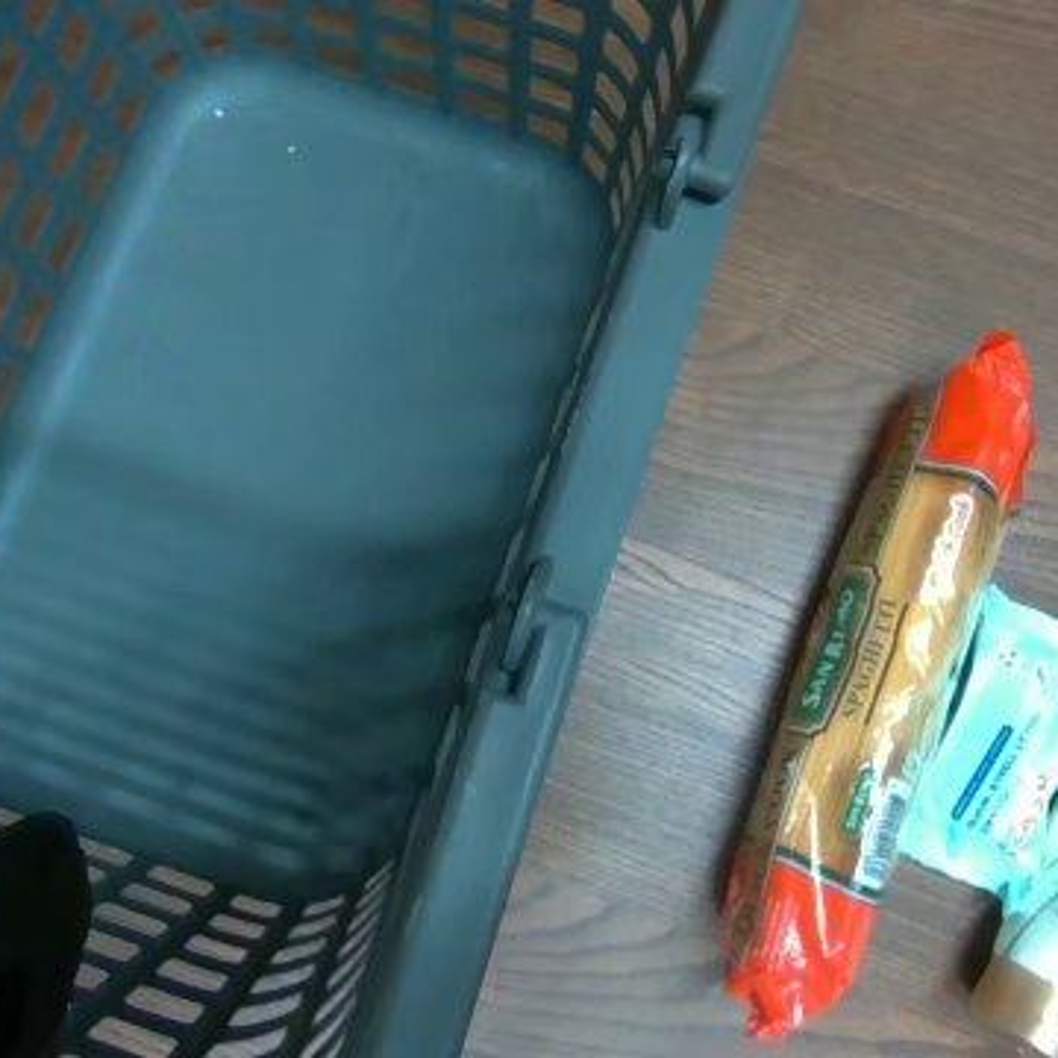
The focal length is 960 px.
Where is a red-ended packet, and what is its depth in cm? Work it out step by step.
Location: (900, 598)
Edges: (804, 658), (946, 707)
Span in pixels = sqrt((946 - 804)^2 + (707 - 658)^2) = 150 px
Actual span ≈ 6.4 cm
Depth = focal length * actual span / span in pixels = 960 * 6.4 / 150 = 41.0 cm
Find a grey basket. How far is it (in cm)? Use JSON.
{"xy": [260, 251], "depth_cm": 44.8}
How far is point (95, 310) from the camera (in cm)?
43.7
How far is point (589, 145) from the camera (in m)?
0.428
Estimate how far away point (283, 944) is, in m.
0.352
